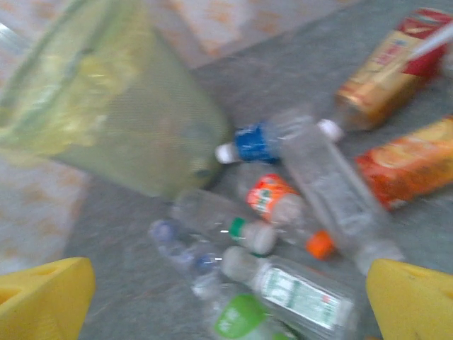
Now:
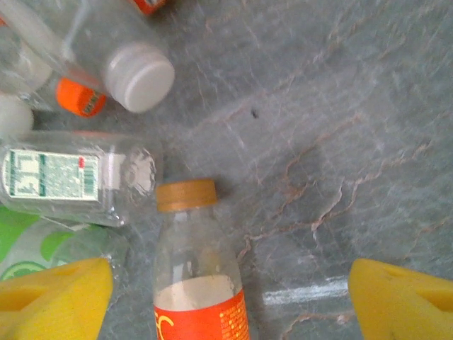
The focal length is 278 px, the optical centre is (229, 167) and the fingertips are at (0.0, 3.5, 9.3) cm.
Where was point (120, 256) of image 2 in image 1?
out of view
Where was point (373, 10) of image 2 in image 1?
out of view
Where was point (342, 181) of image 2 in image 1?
out of view
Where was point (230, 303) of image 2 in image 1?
out of view
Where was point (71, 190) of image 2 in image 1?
[311, 313]
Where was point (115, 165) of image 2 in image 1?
[347, 311]
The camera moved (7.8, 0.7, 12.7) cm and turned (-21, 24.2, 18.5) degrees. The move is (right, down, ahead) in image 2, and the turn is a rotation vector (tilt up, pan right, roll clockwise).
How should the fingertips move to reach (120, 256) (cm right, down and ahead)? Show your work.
Same point in image 1: out of view, so can't triangulate
Estimated depth ≈ 21.7 cm
Right of the camera = (x − centre x) × depth / focal length = (120 − 229) × 21.7 / 278 = -8.5 cm
Down from the camera = (y − centre y) × depth / focal length = (256 − 167) × 21.7 / 278 = 6.9 cm
From the fingertips = (right, down, depth) − fingertips = (-8.5, 6.9, 21.7) − (0.0, 3.5, 9.3) = (-8.5, 3.4, 12.4) cm
Would closing now pinch that exact spot? no
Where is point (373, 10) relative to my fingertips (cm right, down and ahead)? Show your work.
Same point in image 1: out of view, so can't triangulate
Estimated depth ≈ 17.8 cm
Right of the camera ≈ 9.4 cm
Down from the camera ≈ -10.2 cm
From the fingertips = (right, down, depth) − fingertips = (9.4, -10.2, 17.8) − (0.0, 3.5, 9.3) = (9.4, -13.7, 8.5) cm
Would closing now pinch that exact spot? no
